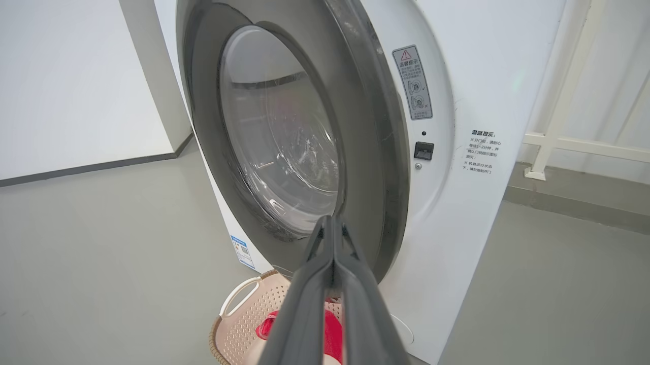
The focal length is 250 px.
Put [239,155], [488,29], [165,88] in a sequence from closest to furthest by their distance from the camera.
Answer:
[488,29] < [239,155] < [165,88]

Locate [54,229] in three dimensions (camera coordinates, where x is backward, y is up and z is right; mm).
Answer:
(-1098, -122, -1239)

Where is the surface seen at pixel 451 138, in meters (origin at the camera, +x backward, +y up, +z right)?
(-0.308, 0.081, 0.159)

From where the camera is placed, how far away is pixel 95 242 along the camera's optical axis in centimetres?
100.3

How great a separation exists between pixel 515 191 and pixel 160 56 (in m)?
2.137

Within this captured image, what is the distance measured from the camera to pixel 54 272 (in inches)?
33.96

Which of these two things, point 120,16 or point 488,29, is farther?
point 120,16

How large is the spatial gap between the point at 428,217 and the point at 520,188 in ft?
2.982

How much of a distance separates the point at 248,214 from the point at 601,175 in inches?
58.26

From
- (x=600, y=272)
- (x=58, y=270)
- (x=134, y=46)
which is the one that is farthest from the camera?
(x=134, y=46)

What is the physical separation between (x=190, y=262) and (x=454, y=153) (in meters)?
0.892

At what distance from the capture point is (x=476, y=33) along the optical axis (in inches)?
9.25

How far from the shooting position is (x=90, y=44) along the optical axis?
48.91 inches

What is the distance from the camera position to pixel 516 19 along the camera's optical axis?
0.214m

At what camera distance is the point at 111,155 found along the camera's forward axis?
1.553 metres

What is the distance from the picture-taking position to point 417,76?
297 millimetres

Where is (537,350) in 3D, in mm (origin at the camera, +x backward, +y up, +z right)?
(-546, -339, 491)

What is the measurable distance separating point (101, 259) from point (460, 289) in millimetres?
1170

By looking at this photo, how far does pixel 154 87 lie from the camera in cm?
154.2

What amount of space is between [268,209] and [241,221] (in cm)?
8.1

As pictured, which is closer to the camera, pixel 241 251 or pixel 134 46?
pixel 241 251

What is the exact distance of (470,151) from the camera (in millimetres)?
288

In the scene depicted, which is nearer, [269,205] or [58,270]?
[269,205]
